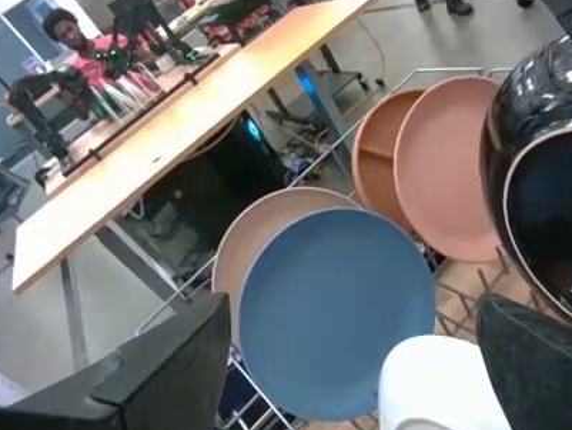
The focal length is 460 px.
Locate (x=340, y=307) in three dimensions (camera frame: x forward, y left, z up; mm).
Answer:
(437, -52, -89)

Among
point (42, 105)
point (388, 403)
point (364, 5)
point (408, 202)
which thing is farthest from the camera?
point (42, 105)

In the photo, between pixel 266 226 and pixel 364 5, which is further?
pixel 364 5

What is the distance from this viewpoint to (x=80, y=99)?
2494 millimetres

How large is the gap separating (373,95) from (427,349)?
2.942 metres

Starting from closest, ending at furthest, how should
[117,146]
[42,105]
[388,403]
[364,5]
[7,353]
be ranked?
1. [388,403]
2. [364,5]
3. [117,146]
4. [42,105]
5. [7,353]

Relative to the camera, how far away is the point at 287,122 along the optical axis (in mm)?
3190

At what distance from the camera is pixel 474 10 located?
3.140 metres

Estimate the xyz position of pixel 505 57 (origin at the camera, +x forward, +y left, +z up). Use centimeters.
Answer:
(251.5, -122.2, 87.1)

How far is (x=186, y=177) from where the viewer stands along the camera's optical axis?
7.459ft

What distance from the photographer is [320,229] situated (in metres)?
0.423

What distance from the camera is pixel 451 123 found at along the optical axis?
467mm

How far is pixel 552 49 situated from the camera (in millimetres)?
231

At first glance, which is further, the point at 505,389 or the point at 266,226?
the point at 266,226

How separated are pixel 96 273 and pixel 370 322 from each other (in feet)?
10.581

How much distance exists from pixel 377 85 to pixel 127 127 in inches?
64.82

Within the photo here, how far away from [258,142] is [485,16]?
1755 millimetres

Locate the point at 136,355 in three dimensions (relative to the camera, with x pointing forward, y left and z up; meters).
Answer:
(0.074, 0.024, -0.022)

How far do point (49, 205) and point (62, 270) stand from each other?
1785mm

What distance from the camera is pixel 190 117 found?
197.9 cm

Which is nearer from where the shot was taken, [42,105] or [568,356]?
[568,356]

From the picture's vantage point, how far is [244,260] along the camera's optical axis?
0.473 metres

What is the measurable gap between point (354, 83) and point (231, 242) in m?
2.895
